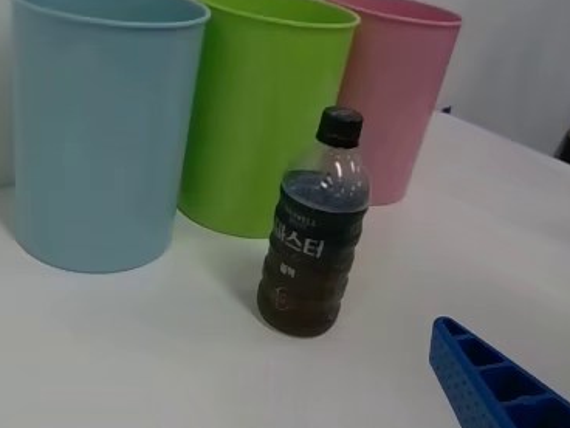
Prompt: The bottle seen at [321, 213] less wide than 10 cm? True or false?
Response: true

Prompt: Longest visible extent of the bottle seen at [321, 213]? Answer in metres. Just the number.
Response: 0.170

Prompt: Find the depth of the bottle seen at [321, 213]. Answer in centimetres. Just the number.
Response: 40.4

